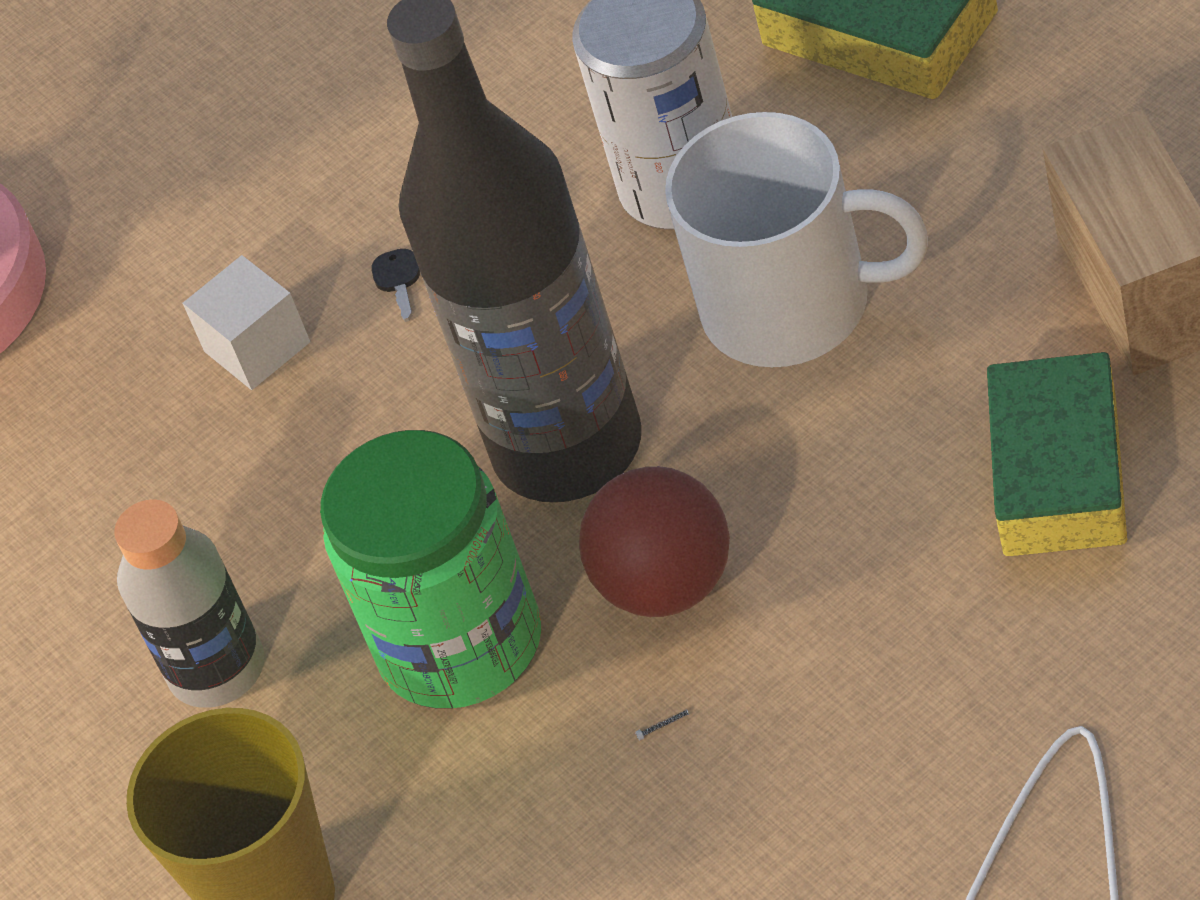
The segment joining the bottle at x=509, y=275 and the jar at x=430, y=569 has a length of 0.14m.
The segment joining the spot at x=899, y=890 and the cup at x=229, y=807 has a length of 0.30m.
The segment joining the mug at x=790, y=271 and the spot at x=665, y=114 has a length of 0.11m.
